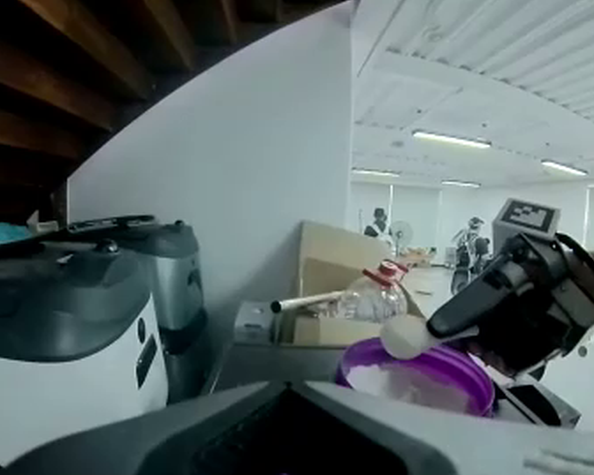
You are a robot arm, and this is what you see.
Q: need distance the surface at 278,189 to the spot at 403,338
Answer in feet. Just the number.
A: 4.3
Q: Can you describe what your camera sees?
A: A dark robot arm with a rounded pale tip reaches over a purple tub holding something white, beside a clear plastic bottle with a red cap and a cardboard box, with a bright room behind.
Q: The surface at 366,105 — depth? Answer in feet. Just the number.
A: 10.3
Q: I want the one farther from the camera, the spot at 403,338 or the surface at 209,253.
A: surface at 209,253
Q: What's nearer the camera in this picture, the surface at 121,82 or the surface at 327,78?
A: surface at 121,82
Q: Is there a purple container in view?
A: Yes, there is a round purple container near the bottom right.
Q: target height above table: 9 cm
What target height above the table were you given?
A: The target height above the table is 9 cm.
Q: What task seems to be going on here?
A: Handling something at a purple tub
